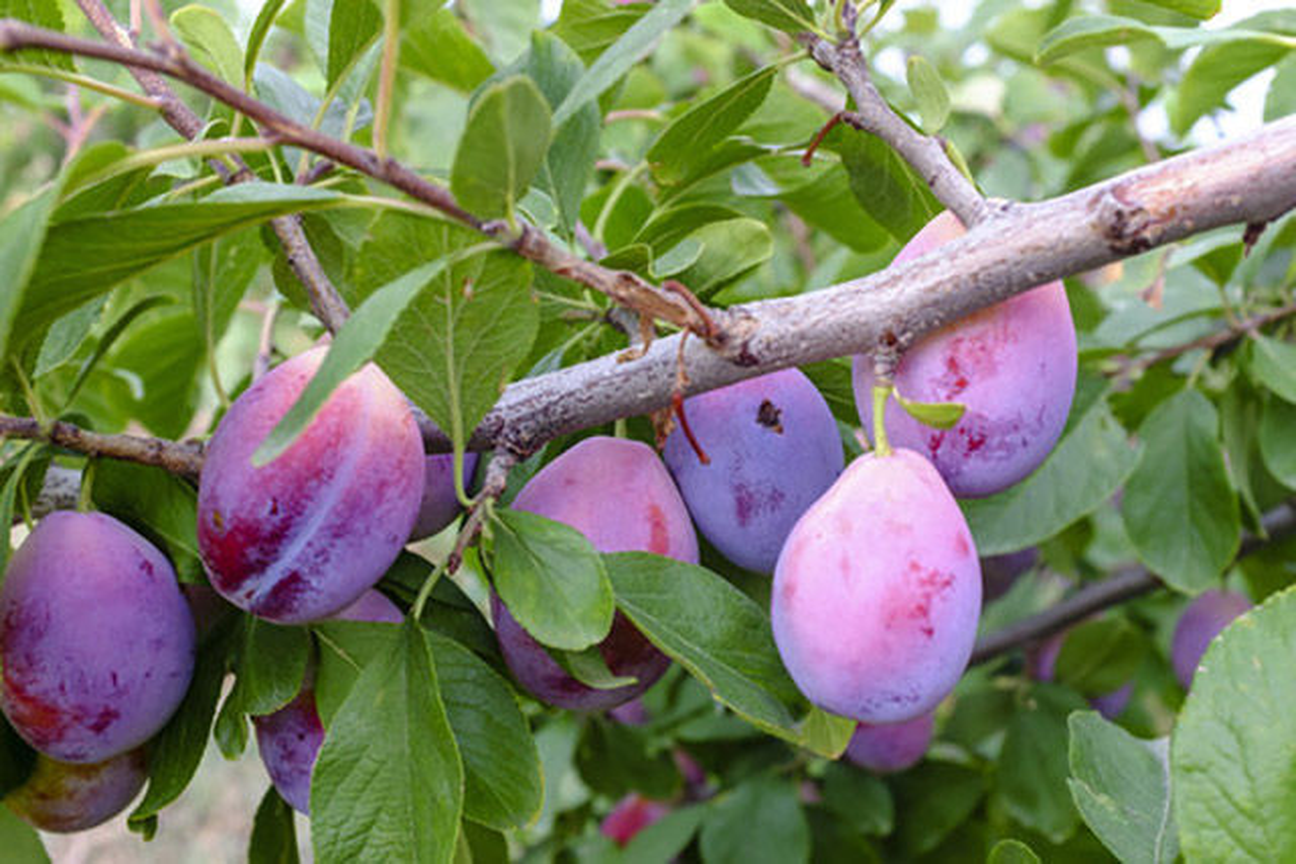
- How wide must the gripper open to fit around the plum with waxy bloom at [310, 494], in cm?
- 4.2 centimeters
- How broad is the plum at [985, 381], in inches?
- 1.7 inches
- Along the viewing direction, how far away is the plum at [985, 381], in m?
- 0.327 meters
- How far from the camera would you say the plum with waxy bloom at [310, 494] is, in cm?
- 33.0 centimeters
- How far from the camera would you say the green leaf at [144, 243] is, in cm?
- 30.8 centimeters
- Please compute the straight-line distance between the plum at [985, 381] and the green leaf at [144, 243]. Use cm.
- 15.8 centimeters
